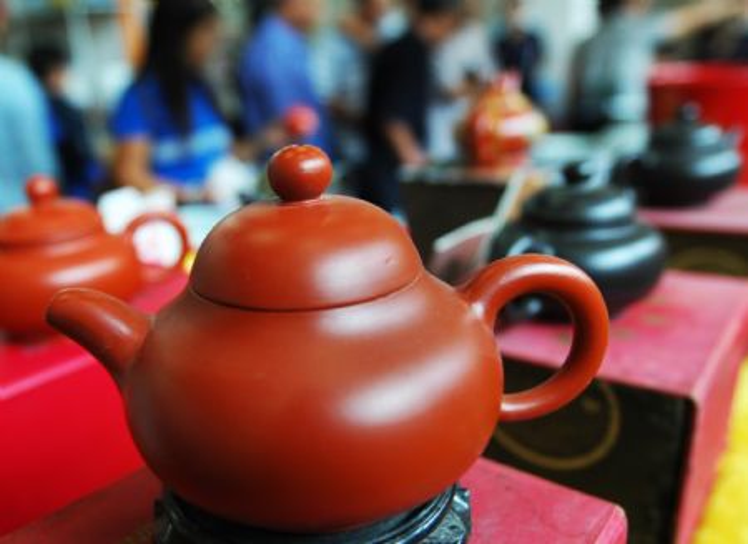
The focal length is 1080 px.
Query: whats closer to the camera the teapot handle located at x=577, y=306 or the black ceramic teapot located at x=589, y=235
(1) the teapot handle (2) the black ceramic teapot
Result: (1) the teapot handle
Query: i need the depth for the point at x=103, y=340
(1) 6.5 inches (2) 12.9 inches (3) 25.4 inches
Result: (2) 12.9 inches
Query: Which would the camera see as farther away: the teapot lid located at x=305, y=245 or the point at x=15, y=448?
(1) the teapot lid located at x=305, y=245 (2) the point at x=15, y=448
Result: (2) the point at x=15, y=448
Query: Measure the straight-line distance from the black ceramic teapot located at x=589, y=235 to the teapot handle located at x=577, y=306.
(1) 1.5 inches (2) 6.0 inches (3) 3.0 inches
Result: (2) 6.0 inches
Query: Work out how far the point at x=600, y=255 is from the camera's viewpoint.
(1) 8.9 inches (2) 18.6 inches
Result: (2) 18.6 inches
